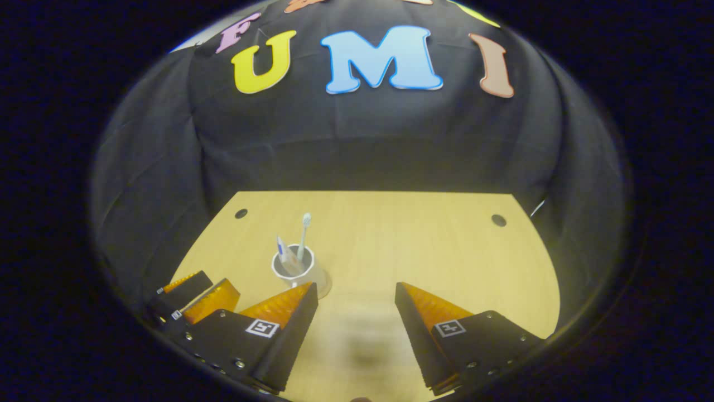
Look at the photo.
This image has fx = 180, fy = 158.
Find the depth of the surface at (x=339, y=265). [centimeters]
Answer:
37.1 cm
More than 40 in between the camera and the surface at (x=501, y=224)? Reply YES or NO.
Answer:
NO
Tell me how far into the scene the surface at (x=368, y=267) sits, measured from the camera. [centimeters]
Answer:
36.1 cm
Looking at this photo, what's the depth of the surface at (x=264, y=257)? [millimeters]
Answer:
395 mm
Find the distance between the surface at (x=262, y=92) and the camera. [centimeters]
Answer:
47.8 cm
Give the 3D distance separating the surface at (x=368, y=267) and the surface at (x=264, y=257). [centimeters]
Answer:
26.2 cm
